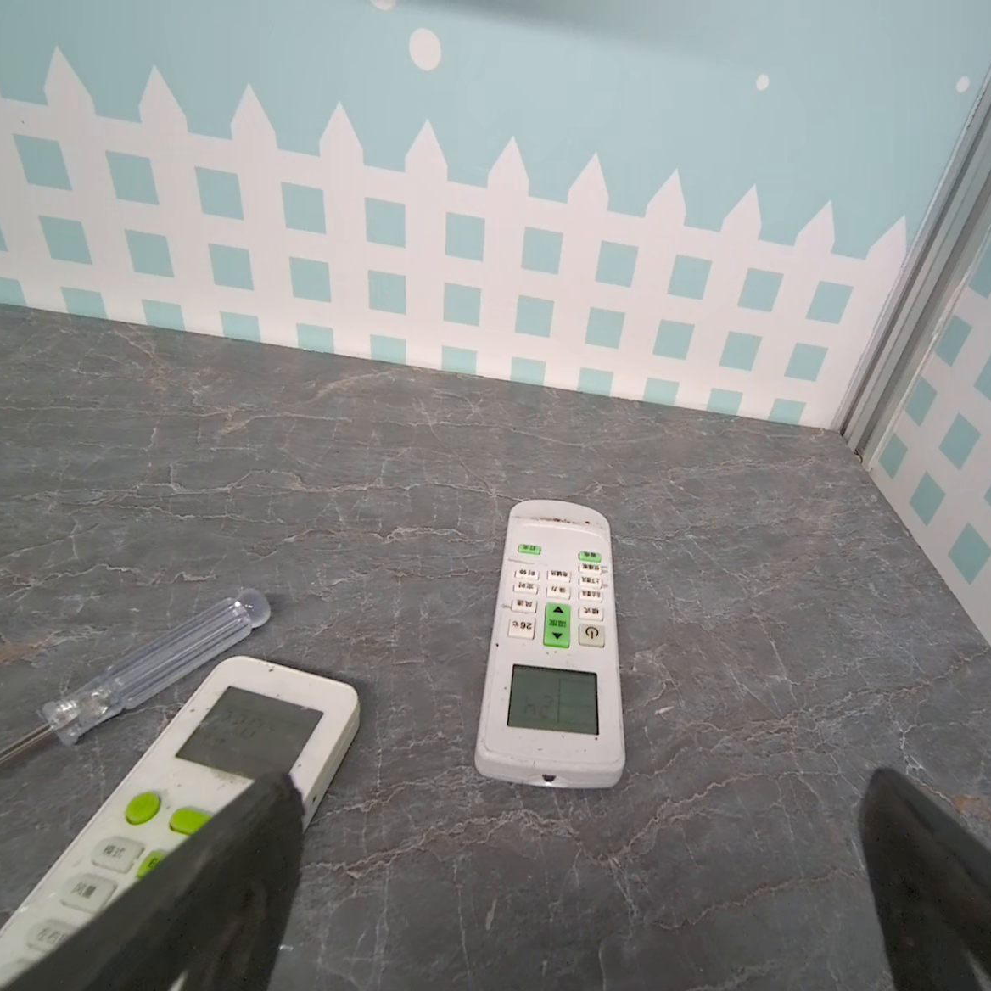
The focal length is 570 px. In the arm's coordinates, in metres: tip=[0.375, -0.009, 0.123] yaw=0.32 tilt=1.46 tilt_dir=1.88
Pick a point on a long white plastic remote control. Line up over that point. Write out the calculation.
Long white plastic remote control: pixel (268, 719)
Spot straight below the gripper: below the picture
Offset right in the picture ≈ -0.095 m
Offset up in the picture ≈ 0.078 m
Picture right, in the arm's axes = (cos(yaw), sin(yaw)) = (cos(0.32), sin(0.32)) = (0.949, 0.315)
Picture up, in the arm's axes = (-sin(yaw), cos(yaw)) = (-0.315, 0.949)
Move = offset right × picture right + offset up × picture up = -0.095 × (0.949, 0.315) + 0.078 × (-0.315, 0.949) = (-0.115, 0.044) m
Target = tip + move = (0.375, -0.009) + (-0.115, 0.044) = (0.260, 0.035) m
Distance to move = √((-0.115)² + 0.044²) = 0.123 m
Already lined up (within 0.02 m)? 0.123 ≥ 0.02, so no
